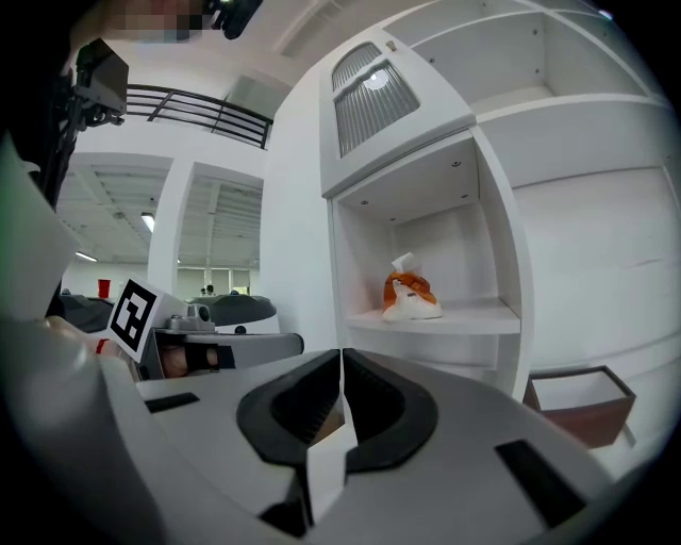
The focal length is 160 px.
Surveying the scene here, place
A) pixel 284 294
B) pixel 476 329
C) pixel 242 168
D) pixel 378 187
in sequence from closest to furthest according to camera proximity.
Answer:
pixel 476 329 < pixel 378 187 < pixel 284 294 < pixel 242 168

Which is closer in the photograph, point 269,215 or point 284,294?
point 284,294

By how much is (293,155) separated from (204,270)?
5.734m

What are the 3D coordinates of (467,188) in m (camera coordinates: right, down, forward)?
(0.259, -0.170, 0.259)

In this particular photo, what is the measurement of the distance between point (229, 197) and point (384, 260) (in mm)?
2641

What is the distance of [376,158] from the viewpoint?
227 mm

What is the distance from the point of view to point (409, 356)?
1.439 feet

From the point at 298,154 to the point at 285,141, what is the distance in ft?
1.685

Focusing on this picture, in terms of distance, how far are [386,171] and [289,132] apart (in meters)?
1.605

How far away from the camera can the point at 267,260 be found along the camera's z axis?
4.361ft

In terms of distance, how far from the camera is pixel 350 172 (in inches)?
10.47

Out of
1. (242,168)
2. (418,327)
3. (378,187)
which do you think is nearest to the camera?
(418,327)

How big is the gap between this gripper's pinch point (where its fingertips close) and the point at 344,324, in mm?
192

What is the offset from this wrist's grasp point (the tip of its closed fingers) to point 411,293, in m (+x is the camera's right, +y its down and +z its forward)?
(0.103, -0.023, 0.103)

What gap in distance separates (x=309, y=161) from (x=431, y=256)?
93.6 centimetres

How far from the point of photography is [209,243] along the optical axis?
3.310 meters

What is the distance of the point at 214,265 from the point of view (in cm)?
486.9

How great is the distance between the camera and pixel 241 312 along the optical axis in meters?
0.663

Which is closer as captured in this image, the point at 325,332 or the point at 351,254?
the point at 351,254

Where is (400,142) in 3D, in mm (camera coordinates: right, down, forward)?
(88, -194, 195)

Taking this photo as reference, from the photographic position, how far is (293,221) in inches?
39.24

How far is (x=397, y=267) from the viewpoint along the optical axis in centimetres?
23.9

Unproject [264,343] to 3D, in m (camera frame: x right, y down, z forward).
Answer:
(-0.067, 0.063, 0.126)

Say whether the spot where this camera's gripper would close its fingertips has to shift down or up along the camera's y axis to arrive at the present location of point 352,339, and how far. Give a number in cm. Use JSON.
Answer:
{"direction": "down", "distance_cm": 7.8}

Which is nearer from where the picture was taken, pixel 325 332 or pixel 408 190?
pixel 408 190

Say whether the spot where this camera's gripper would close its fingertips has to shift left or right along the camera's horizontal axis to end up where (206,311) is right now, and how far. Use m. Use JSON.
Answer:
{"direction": "left", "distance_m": 0.159}

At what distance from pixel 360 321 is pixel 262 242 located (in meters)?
1.497
